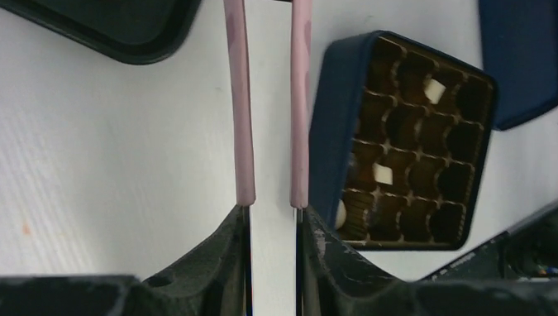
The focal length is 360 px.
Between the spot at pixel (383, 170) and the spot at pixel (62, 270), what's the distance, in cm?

Approximately 27.1 centimetres

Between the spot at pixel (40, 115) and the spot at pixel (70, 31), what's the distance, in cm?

Approximately 6.0 centimetres

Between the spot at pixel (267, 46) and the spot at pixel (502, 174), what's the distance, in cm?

Approximately 38.2 centimetres

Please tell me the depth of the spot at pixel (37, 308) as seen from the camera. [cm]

Approximately 3.2 centimetres

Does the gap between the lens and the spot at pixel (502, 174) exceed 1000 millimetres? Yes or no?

No

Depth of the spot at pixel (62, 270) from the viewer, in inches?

Approximately 9.8 inches

